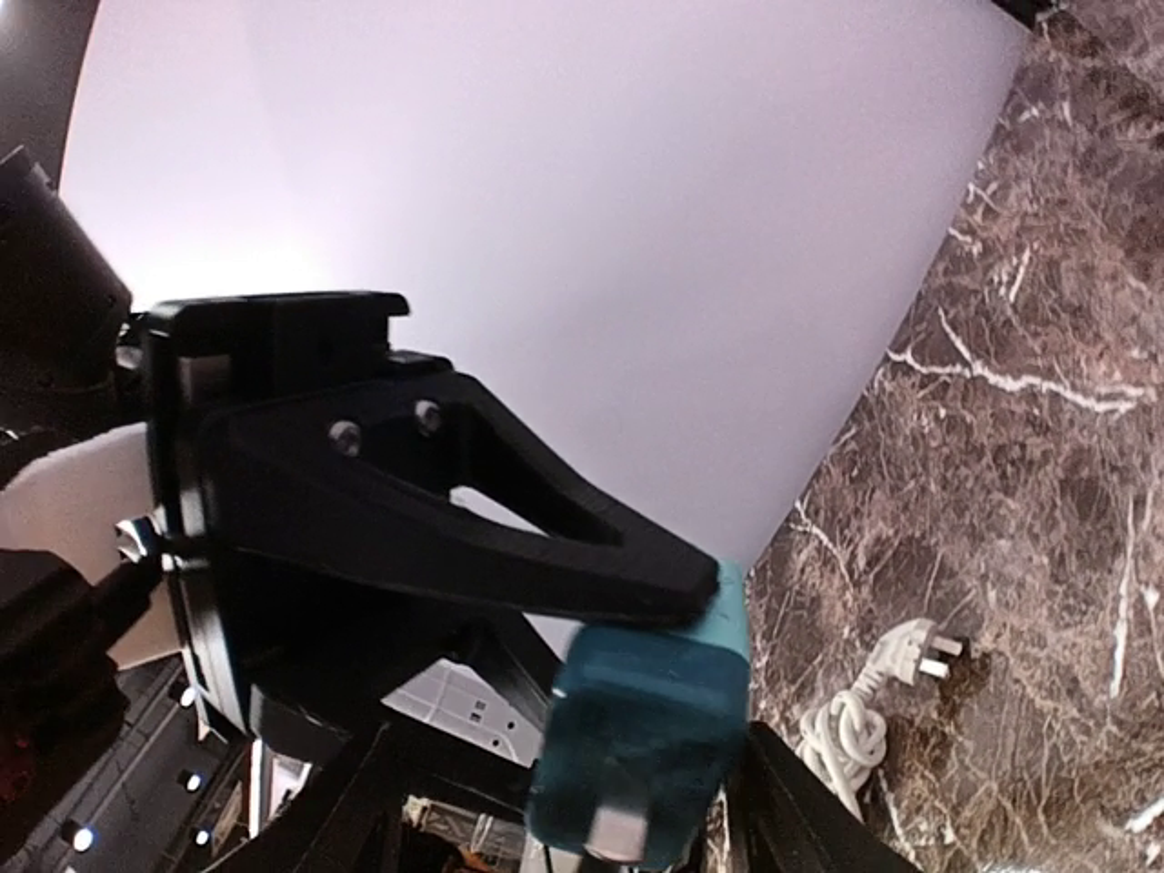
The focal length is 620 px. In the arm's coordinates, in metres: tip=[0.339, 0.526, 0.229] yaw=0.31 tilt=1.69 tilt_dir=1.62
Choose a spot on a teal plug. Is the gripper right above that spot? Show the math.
Teal plug: pixel (648, 713)
Where the gripper would land: (567, 755)
Gap right in the image: about 0.023 m
Gap up in the image: about -0.017 m, ignoring height (the point only appears above the landing spot because of the viewpoint)
Image right, in the arm's axes = (cos(yaw), sin(yaw)) = (cos(0.31), sin(0.31)) = (0.952, 0.305)
Image up, in the arm's axes = (-sin(yaw), cos(yaw)) = (-0.305, 0.952)
Move = gap right * image right + gap up * image up = 0.023 * (0.952, 0.305) + (-0.017) * (-0.305, 0.952) = (0.027, -0.009) m
Goal = tip + move = (0.339, 0.526) + (0.027, -0.009) = (0.366, 0.517) m
Distance to move = sqrt(0.027^2 + (-0.009)^2) = 0.028 m
Lined up (within 0.02 m)? 0.028 >= 0.02, so no
